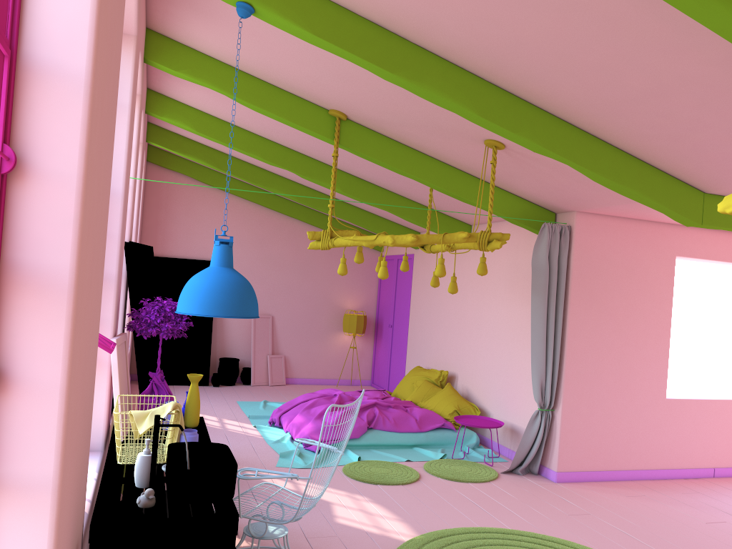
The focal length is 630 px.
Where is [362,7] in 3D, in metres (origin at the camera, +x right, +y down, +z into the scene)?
(-0.03, -1.79, 4.14)

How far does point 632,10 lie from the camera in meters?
3.28

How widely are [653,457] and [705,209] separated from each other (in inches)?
130

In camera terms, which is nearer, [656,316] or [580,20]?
[580,20]

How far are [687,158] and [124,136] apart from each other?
13.3 feet

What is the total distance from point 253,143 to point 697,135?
528cm

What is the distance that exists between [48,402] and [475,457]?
647cm

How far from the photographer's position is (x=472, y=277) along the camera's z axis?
8.91m

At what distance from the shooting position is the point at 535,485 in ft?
21.8

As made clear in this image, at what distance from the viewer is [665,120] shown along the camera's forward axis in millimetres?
4280

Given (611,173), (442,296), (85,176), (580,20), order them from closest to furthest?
(85,176) → (580,20) → (611,173) → (442,296)

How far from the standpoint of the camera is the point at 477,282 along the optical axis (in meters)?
8.76

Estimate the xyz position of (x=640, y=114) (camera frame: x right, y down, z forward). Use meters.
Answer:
(1.87, -1.14, 4.32)

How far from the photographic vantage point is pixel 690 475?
740 cm

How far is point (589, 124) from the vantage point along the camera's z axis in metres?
4.72

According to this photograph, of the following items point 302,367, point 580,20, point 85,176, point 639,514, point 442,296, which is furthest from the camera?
point 302,367

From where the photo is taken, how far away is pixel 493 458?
7.62 metres

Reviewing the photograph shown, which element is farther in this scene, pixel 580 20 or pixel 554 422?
pixel 554 422

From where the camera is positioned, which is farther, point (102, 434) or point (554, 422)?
point (554, 422)

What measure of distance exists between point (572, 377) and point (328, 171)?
157 inches

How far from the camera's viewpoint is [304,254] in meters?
12.0

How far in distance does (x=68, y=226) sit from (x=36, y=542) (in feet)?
2.97

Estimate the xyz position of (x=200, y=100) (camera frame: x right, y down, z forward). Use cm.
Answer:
(-193, -212, 739)
